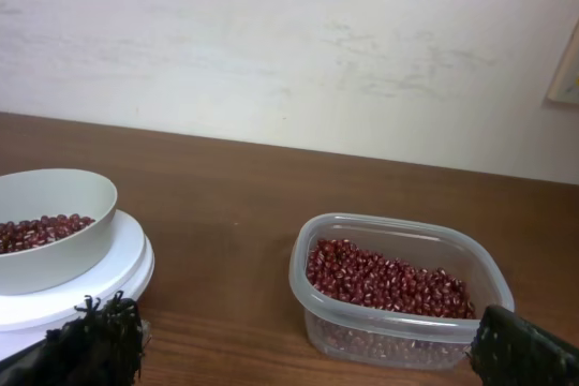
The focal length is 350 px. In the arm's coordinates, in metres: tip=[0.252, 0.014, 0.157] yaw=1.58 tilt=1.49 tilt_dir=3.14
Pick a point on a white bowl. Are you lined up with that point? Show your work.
White bowl: at (17, 197)
Going straight down, the gripper lands: below the image
Gap right in the image ≈ -0.250 m
Gap up in the image ≈ 0.193 m
Image right, in the arm's axes = (cos(yaw), sin(yaw)) = (cos(1.58), sin(1.58)) = (-0.009, 1.000)
Image up, in the arm's axes = (-sin(yaw), cos(yaw)) = (-1.000, -0.009)
Move = gap right * image right + gap up * image up = -0.250 * (-0.009, 1.000) + 0.193 * (-1.000, -0.009) = (-0.191, -0.252) m
Target = tip + move = (0.252, 0.014) + (-0.191, -0.252) = (0.061, -0.238) m
Distance to move = sqrt((-0.191)^2 + (-0.252)^2) = 0.316 m
Lined up (within 0.02 m)? 0.316 >= 0.02, so no
